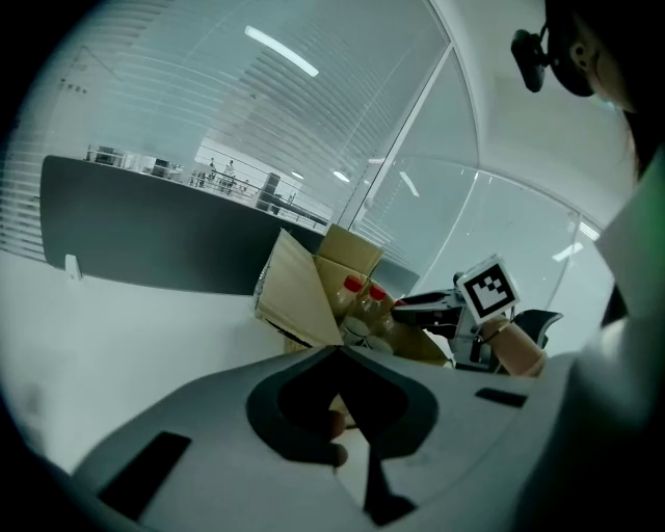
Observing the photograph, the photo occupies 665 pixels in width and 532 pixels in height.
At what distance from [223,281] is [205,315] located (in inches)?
3.96

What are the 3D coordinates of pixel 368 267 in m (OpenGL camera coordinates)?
(0.093, -0.003, -0.442)

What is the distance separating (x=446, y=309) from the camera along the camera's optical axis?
0.192 m

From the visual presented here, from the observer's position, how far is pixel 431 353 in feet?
0.749

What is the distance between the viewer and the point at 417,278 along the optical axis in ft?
4.248

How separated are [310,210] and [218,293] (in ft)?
1.188

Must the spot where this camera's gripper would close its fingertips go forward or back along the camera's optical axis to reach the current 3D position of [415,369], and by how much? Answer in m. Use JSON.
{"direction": "back", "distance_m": 0.045}

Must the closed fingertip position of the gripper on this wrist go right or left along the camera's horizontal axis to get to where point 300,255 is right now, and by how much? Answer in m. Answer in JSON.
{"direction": "left", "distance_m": 0.073}

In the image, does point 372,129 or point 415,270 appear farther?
point 415,270

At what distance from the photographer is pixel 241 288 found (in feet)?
1.316

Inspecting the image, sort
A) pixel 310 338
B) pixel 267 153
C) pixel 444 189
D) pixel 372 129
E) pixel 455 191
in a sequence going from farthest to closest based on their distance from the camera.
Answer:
pixel 455 191 → pixel 444 189 → pixel 372 129 → pixel 267 153 → pixel 310 338

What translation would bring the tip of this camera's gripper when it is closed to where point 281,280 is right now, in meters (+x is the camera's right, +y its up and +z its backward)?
(-0.060, 0.041, -0.034)

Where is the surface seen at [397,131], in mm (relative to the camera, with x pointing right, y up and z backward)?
(231, 507, -456)

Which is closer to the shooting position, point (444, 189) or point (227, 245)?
point (227, 245)

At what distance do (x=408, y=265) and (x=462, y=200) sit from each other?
38.32 inches

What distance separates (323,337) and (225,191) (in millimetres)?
402

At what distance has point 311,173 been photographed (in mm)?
410

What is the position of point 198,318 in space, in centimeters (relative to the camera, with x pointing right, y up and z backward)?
(-30.4, -11.6, -27.4)

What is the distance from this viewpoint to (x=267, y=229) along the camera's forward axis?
1.196 ft

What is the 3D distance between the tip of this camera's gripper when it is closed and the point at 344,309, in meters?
0.185

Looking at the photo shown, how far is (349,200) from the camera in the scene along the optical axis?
21.09 inches

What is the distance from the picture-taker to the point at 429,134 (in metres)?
0.552

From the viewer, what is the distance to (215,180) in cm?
29.0

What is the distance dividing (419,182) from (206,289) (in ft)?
3.164

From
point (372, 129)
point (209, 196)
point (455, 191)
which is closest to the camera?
point (209, 196)

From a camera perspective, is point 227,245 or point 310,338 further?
point 227,245

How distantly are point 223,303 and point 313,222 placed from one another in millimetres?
357
